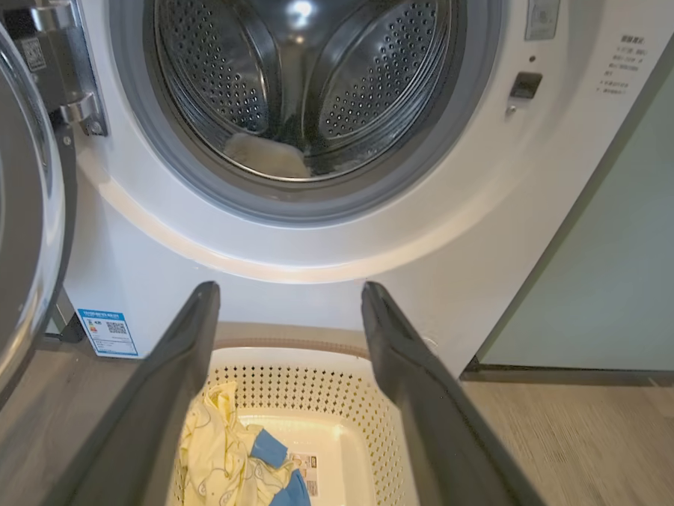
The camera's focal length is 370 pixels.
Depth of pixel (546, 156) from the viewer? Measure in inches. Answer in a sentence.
Seen from the camera, pixel (546, 156) lies at a depth of 14.5 in.
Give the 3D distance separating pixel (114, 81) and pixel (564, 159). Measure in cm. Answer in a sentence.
The direct distance between pixel (114, 81) and pixel (564, 159) works out to 43.3 cm.
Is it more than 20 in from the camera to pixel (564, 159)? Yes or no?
no
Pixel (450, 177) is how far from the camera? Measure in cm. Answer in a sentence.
Looking through the camera, pixel (450, 177) is about 39.9 cm away.
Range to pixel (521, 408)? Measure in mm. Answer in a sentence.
The camera is separated from pixel (521, 408) by 652 mm.
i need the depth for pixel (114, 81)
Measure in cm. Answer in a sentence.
The camera is separated from pixel (114, 81) by 30.5 cm.
